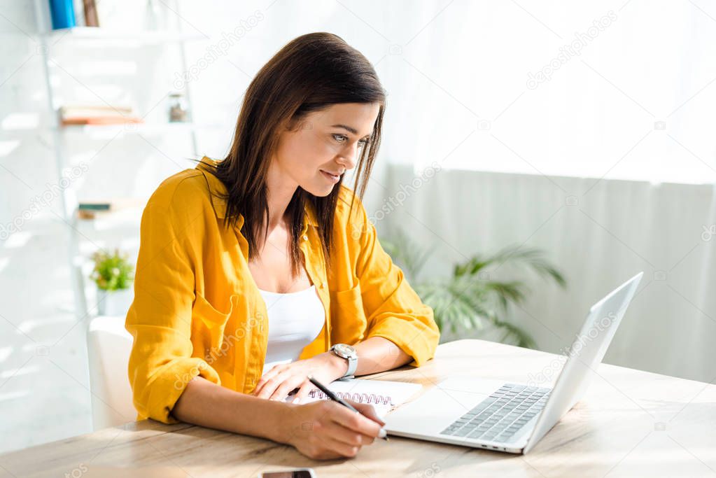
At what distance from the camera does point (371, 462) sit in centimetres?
105

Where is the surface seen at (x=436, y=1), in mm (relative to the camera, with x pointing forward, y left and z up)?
(3502, -372, 1130)

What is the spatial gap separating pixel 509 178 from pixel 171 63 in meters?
1.53

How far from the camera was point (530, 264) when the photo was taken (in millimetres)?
3125

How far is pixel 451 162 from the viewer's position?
353 cm

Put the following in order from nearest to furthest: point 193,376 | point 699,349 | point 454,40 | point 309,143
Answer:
point 193,376, point 309,143, point 699,349, point 454,40

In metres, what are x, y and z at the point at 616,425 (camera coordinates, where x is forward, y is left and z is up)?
(1.22, -0.43, -0.31)

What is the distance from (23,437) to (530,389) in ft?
7.21

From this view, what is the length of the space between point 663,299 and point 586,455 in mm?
1818

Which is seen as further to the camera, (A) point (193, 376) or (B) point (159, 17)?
(B) point (159, 17)

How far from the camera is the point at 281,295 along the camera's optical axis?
1.62 m

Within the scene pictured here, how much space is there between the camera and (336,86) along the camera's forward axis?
149 centimetres

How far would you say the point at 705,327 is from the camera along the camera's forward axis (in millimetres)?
2613

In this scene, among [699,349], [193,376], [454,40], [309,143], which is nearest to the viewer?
[193,376]

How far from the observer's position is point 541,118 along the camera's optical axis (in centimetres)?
307

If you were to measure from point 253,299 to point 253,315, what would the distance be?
0.03m

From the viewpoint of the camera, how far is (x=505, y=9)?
3180mm

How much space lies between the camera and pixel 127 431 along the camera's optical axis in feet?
3.85

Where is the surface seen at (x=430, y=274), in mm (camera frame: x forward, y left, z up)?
(3691, -361, -179)

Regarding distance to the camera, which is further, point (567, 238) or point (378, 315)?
point (567, 238)

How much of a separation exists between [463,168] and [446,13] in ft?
2.38

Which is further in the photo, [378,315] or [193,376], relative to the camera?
[378,315]

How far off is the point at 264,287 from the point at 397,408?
18.4 inches
